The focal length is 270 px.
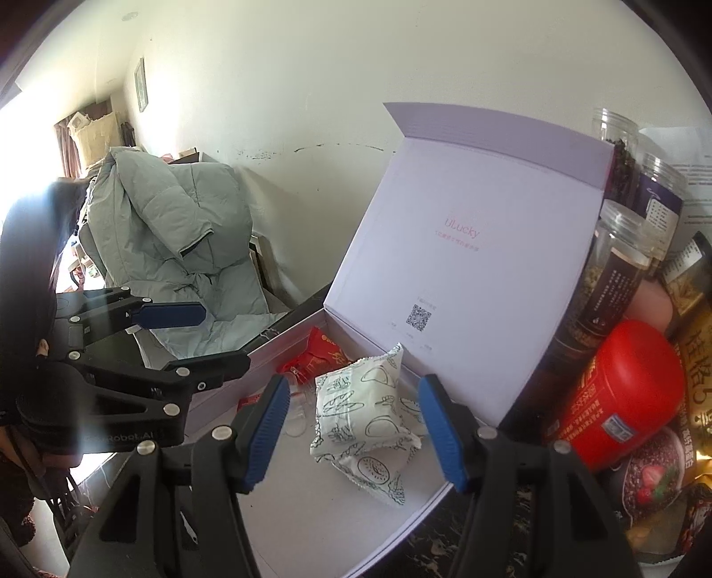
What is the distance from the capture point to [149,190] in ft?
1.72

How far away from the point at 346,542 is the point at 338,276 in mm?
274

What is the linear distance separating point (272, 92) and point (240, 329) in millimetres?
599

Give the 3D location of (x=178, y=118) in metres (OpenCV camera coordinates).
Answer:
(-0.784, -0.849, 0.811)

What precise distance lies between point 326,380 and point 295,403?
0.217ft

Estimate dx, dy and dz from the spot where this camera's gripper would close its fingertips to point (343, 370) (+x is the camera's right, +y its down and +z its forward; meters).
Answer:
(-0.010, 0.018, 0.104)

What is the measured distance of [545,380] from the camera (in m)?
0.21

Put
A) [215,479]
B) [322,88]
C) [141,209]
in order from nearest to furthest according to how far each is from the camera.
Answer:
[215,479], [322,88], [141,209]

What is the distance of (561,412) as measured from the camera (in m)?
0.19

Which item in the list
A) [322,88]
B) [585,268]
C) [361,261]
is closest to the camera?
[585,268]

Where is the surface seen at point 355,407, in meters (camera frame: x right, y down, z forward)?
(0.001, 0.070, 0.185)

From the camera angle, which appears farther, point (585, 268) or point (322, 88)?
point (322, 88)

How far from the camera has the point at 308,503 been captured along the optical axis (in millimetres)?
201

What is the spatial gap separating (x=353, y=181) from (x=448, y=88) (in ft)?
0.83

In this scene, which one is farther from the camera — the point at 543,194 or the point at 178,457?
the point at 543,194

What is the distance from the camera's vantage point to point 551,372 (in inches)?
8.03

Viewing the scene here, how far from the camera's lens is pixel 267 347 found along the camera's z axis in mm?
281

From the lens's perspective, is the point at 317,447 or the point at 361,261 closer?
the point at 317,447

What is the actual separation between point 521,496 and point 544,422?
82 millimetres

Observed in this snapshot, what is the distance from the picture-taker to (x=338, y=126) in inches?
16.45

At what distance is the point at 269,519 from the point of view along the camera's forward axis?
0.611 feet

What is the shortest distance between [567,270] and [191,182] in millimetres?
871

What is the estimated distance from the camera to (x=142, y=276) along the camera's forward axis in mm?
531

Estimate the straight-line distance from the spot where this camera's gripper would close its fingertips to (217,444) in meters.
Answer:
0.07

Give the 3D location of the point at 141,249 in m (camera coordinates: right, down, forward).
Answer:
(-0.551, -0.152, 0.543)

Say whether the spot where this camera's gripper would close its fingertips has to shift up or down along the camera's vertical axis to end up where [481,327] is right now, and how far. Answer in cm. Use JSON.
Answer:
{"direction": "up", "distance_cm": 2.0}

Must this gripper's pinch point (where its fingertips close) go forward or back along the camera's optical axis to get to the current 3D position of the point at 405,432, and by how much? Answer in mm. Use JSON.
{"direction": "forward", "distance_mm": 41}
